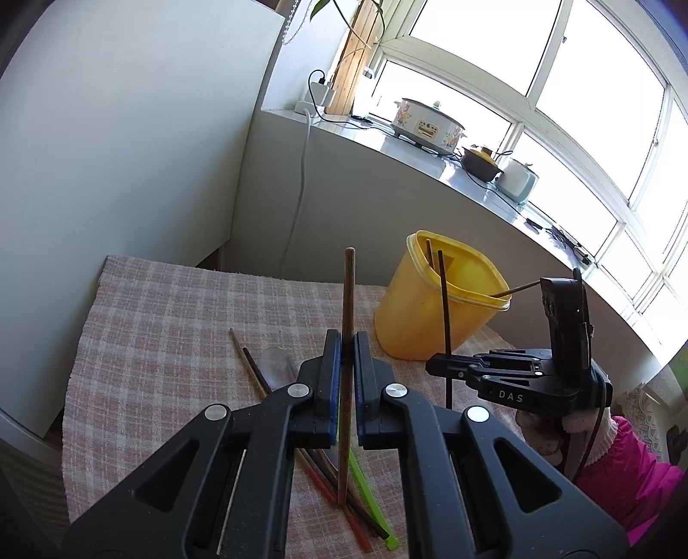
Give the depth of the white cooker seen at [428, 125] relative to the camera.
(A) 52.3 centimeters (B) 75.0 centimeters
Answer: B
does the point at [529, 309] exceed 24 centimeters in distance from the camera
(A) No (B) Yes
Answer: B
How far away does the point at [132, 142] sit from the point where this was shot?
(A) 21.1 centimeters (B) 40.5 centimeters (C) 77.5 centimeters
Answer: A
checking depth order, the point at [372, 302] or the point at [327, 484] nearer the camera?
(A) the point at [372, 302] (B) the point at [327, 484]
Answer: B
